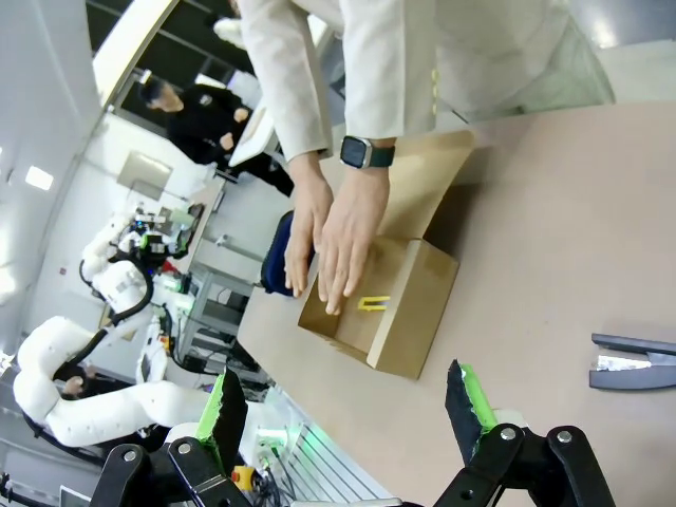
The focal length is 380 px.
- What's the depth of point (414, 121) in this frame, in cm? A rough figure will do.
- 42 cm
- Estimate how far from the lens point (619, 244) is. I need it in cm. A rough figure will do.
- 34 cm
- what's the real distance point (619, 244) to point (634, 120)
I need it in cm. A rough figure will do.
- 17 cm
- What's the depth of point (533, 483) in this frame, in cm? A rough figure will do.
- 9 cm
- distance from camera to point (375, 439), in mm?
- 546 mm
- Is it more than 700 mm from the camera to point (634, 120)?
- No
